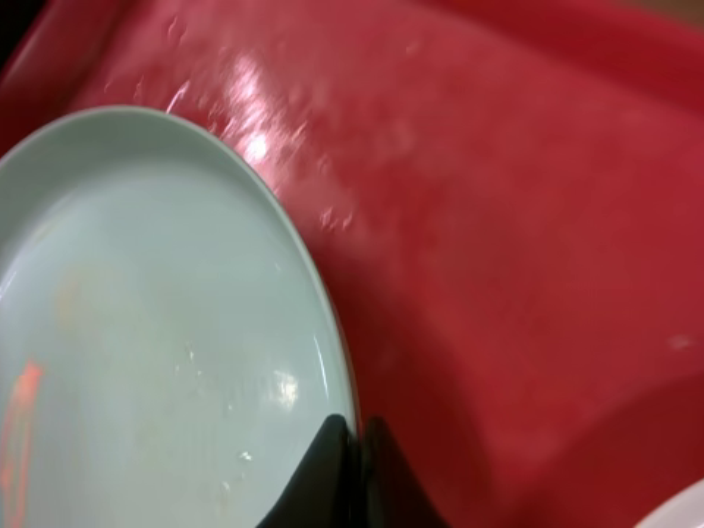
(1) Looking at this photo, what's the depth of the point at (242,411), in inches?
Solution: 5.0 in.
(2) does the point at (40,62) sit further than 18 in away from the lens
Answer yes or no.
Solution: No.
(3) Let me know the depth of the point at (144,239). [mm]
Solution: 145 mm.
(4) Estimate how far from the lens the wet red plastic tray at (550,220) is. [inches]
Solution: 5.8 in.
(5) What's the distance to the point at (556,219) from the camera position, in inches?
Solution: 5.8 in.
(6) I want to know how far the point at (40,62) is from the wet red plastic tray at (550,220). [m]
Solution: 0.205 m.
